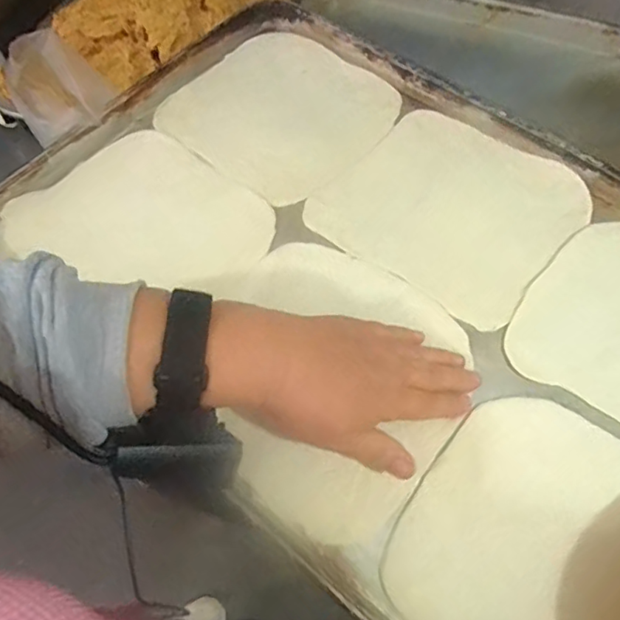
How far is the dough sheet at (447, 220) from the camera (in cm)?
47.4
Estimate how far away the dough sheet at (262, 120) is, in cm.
52.9
